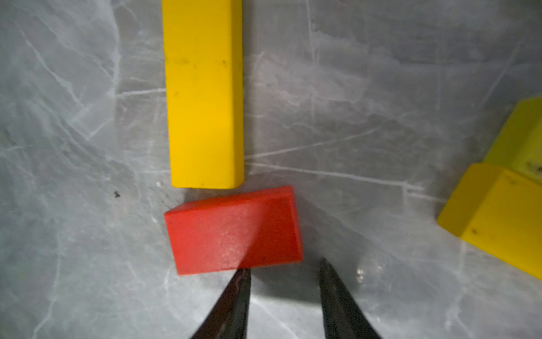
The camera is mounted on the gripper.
Give me the range from the camera to the short red block near (235, 232). Answer in centimeters. Reply in plain English. Answer: 8.4 cm.
How far is the long yellow bar near (203, 96) from where the picture was taken? Answer in centimeters. Reply in plain English. Answer: I'd say 7.8 cm.
Please tell me the depth of point (326, 106) as seen from the camera. Answer in centimeters. Reply in plain English. Answer: It's 8.7 cm away.
From the camera, how far is point (377, 14)? Answer in centimeters. Reply in plain English. Answer: 8.1 cm from the camera.
Figure out whether point (62, 323) or point (362, 106) is nearer the camera. Reply in plain English. Answer: Should be point (362, 106).
Say the depth of point (432, 297). Answer in centimeters. Reply in plain English. Answer: Depth: 9.2 cm.
Is distance camera to point (409, 247) smaller than 4.1 cm? Answer: No.
How far is point (419, 75) from where the picture was taken? Answer in centimeters. Reply in plain English. Answer: I'd say 8.2 cm.
